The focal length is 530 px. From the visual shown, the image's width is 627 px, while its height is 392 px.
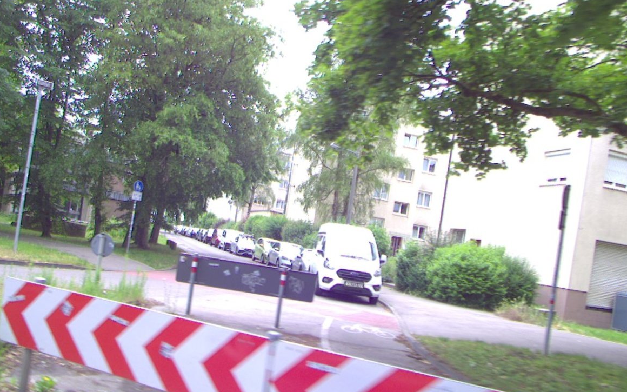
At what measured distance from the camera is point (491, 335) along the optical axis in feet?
38.8

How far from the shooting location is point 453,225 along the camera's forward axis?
27.8 metres

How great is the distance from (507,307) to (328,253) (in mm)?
5816

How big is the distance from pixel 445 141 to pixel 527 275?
10.2 meters

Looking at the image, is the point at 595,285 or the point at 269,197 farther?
the point at 269,197

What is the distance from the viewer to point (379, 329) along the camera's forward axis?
11.2 m

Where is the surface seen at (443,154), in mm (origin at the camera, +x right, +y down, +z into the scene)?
(2906, -872, 12416)

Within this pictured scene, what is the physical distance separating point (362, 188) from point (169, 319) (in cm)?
3872

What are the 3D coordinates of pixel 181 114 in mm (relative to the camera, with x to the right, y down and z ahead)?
(-4922, -2925, 19859)

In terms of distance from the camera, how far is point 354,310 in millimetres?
14031

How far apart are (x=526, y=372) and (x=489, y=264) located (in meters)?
11.6

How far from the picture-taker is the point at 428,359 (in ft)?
27.3

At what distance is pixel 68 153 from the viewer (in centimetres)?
2171

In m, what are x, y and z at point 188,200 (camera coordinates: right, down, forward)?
(-5.34, 0.18, 22.43)

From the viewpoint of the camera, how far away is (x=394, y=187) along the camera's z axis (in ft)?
155

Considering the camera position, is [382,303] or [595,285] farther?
[595,285]

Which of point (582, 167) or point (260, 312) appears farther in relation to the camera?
point (582, 167)

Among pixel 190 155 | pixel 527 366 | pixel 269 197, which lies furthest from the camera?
pixel 269 197

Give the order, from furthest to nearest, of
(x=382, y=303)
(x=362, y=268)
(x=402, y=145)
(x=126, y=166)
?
(x=402, y=145)
(x=126, y=166)
(x=382, y=303)
(x=362, y=268)

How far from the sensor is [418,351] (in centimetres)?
904

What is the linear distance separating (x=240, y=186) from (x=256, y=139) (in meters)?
2.19

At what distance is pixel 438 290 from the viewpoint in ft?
65.6

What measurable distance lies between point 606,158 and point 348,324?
558 inches
